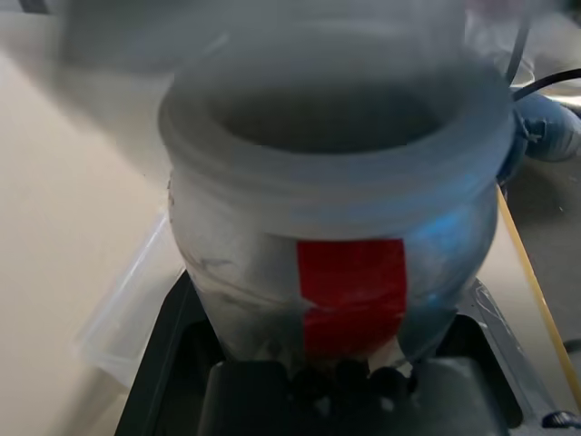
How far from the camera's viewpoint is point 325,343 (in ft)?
0.206

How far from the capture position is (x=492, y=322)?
7.8cm

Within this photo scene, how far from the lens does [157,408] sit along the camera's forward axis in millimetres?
65

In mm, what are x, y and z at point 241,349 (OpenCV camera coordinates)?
(-10, 26, 73)

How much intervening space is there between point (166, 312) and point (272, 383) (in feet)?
0.116

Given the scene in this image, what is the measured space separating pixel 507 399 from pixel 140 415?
0.222 feet

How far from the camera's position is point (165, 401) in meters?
0.068

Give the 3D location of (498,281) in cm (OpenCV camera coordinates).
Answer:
(13.7, 4.0, 23.5)

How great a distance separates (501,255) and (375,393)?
23.3 centimetres

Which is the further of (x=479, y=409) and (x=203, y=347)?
(x=203, y=347)

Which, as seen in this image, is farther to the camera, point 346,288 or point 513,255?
point 513,255

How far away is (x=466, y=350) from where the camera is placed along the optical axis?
78 mm

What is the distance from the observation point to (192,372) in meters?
0.079

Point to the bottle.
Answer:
(335, 227)

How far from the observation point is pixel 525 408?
0.205ft

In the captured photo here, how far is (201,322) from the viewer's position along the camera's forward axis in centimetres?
8.0

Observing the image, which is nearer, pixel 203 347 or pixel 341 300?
pixel 341 300

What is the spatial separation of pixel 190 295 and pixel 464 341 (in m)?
0.063
